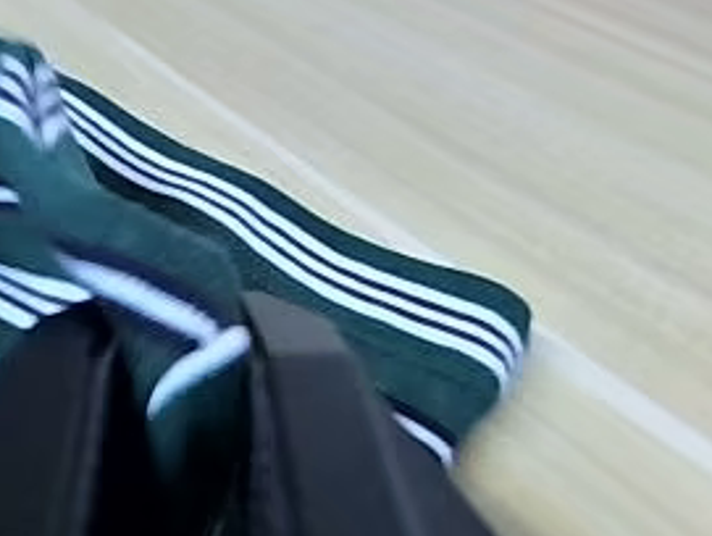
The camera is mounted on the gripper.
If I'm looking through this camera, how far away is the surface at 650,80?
About 207 millimetres.

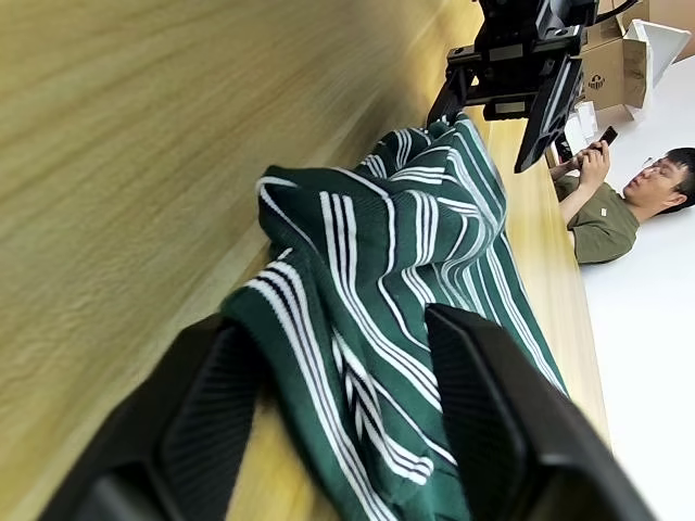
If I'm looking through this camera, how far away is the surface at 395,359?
About 130 millimetres.

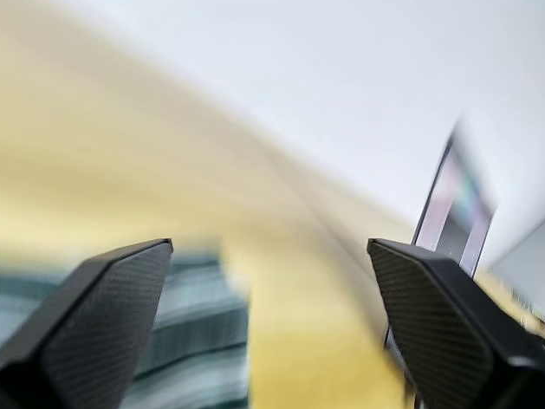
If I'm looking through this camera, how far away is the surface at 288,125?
About 637 millimetres.

